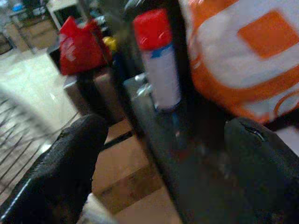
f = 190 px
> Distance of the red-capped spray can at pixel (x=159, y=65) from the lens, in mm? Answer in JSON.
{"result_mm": 387}
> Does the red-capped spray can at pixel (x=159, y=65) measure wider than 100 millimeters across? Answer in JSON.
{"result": false}
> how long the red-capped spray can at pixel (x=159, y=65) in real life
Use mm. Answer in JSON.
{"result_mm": 211}
